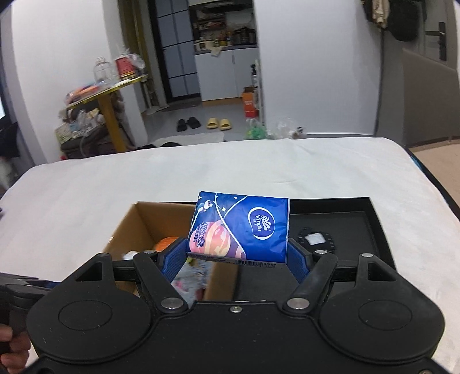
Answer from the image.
Input: Compute the real length of the blue tissue pack seen at <241, 229>.
Output: The estimate for the length of the blue tissue pack seen at <241, 229> is 5.9 centimetres.
Input: How far does the box seen at <138, 230> lie from the point of view of this shot?
Output: Along the camera's viewing axis, the box seen at <138, 230> is 30.5 centimetres out.
Input: Please give distance of the blue tissue pack seen at <241, 229> from the box seen at <138, 230>.
Output: distance from the blue tissue pack seen at <241, 229> to the box seen at <138, 230> is roughly 23.9 centimetres
